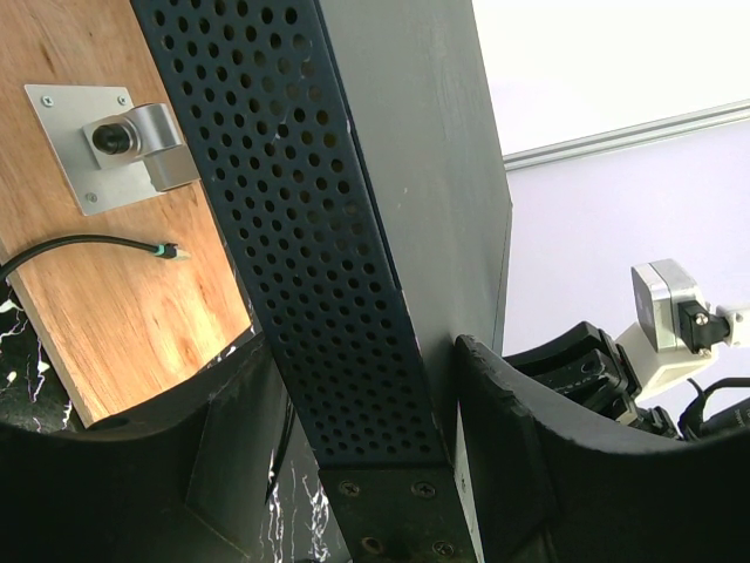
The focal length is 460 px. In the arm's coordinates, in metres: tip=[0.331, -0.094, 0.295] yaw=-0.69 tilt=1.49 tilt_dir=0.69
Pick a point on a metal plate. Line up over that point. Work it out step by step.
Metal plate: at (70, 129)
Where the gripper would land: (371, 345)
Offset right in the picture ≈ 0.017 m (measured parallel to the ground, though from here the point appears left of the landing spot)
Offset up in the picture ≈ 0.223 m
Picture right, in the arm's axes = (cos(yaw), sin(yaw)) = (cos(-0.69), sin(-0.69)) = (0.771, -0.637)
Picture up, in the arm's axes = (-sin(yaw), cos(yaw)) = (0.637, 0.771)
Move = offset right × picture right + offset up × picture up = 0.017 × (0.771, -0.637) + 0.223 × (0.637, 0.771) = (0.155, 0.161) m
Goal = tip + move = (0.331, -0.094) + (0.155, 0.161) = (0.486, 0.067) m
Length of the move = √(0.155² + 0.161²) = 0.223 m
Lined up before the move (within 0.02 m)? 0.223 ≥ 0.02, so no
